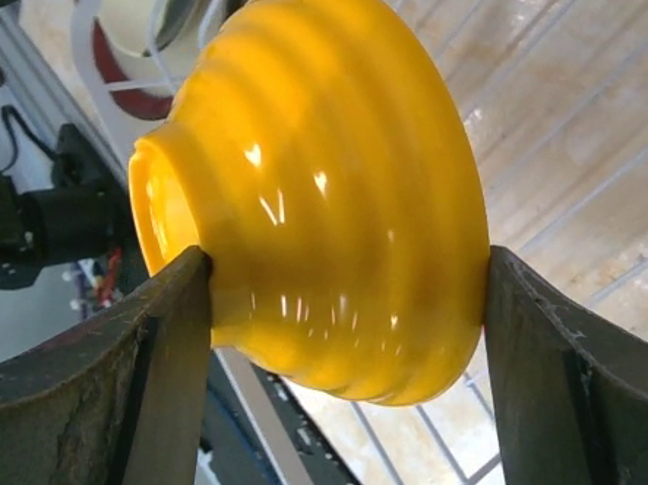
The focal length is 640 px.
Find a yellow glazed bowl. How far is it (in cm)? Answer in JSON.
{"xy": [304, 167], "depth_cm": 13.3}
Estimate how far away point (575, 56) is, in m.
0.261
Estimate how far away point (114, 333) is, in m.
0.091
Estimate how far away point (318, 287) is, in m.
0.136
